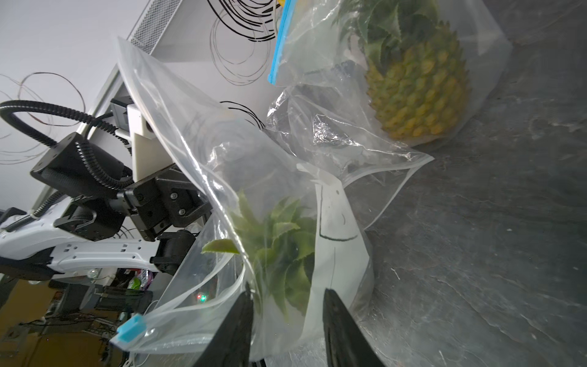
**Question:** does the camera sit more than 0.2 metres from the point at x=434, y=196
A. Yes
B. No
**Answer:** A. Yes

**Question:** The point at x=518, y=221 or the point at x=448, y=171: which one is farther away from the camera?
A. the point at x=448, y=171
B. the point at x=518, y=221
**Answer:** A. the point at x=448, y=171

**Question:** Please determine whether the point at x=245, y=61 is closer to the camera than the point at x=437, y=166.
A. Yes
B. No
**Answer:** B. No

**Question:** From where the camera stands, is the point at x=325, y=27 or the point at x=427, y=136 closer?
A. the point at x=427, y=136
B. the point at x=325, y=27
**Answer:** B. the point at x=325, y=27

